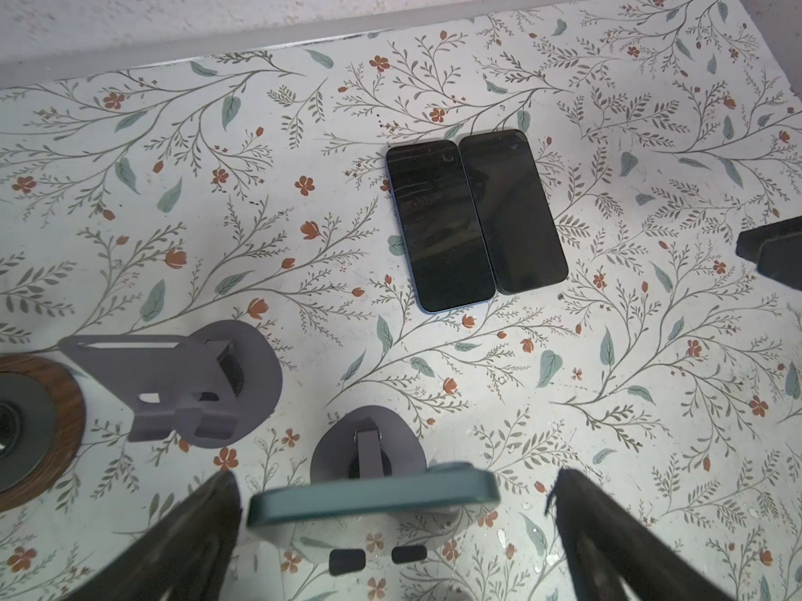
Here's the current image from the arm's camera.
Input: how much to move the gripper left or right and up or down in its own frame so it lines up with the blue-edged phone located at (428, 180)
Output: Right: 2.7 cm; up: 4.0 cm.
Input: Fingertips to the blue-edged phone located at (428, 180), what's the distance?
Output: About 25.9 cm.
